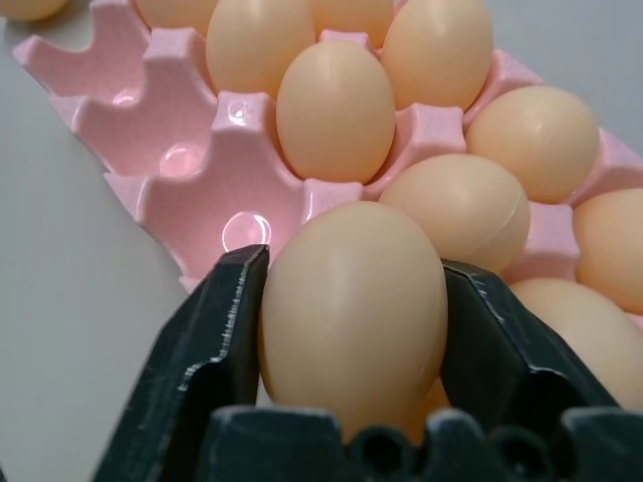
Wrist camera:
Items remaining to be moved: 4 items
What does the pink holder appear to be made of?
Glossy plastic or ceramic
How far away does the tan egg at (352, 311) sit from the point where this was shot? Roughly is fine.
7 centimeters.
Compute the depth of pixel (544, 97) in camera coordinates. Roughly is fine.
12 centimeters.
depth from camera for pixel (78, 139)
Roughly is fine.
14 centimeters.
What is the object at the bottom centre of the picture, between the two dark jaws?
A tan egg
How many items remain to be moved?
4 items
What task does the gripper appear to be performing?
It appears to be moving an egg to or from a tray.
What's the as-the-crow-flies distance from the tan egg at (352, 311) to pixel (468, 247)? Roughly is fine.
5 centimeters.
